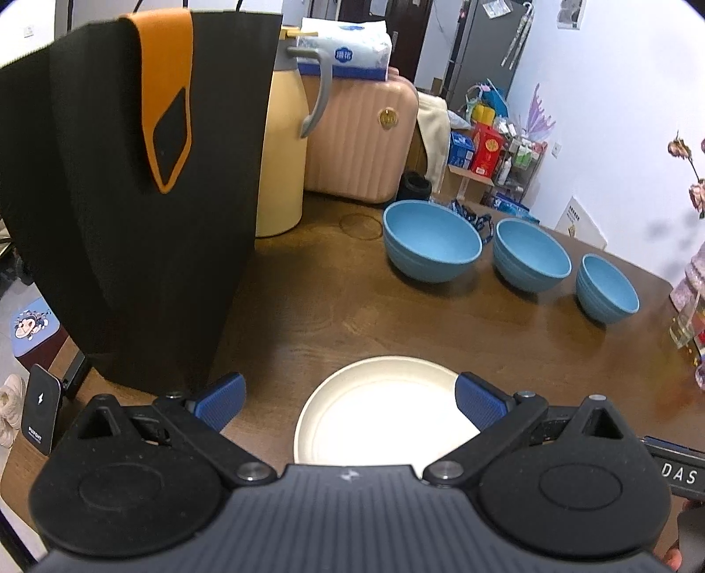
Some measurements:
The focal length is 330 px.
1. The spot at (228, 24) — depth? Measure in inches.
6.6 inches.
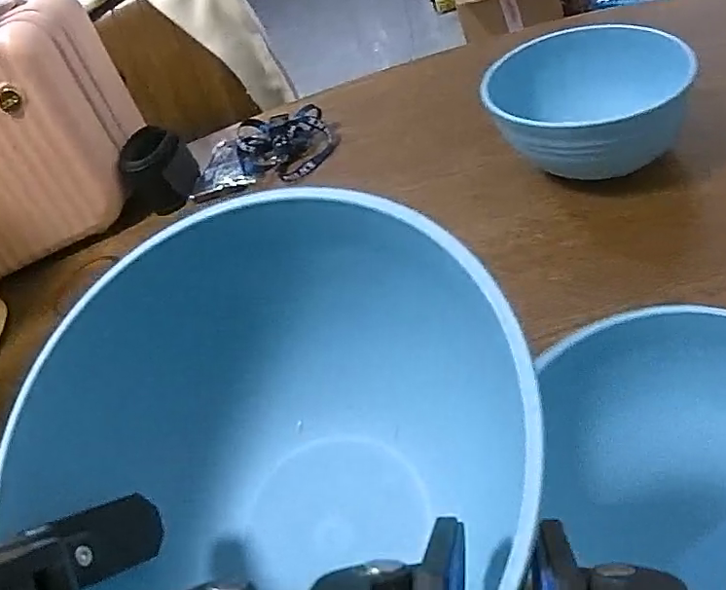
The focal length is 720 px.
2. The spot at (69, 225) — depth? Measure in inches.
27.0 inches.
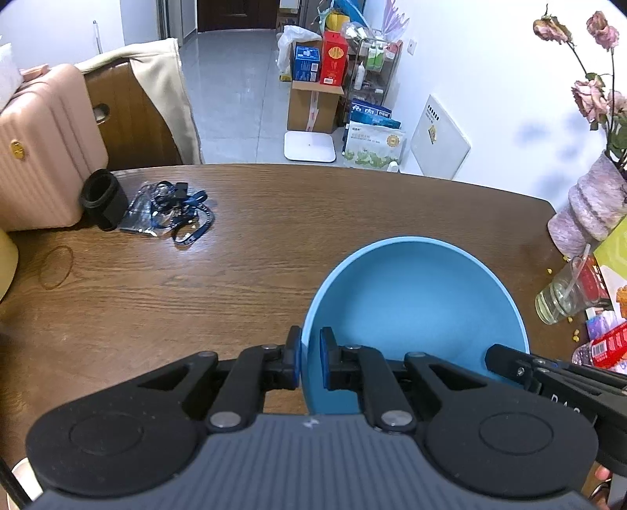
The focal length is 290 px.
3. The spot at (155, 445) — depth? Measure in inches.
1.8 inches.
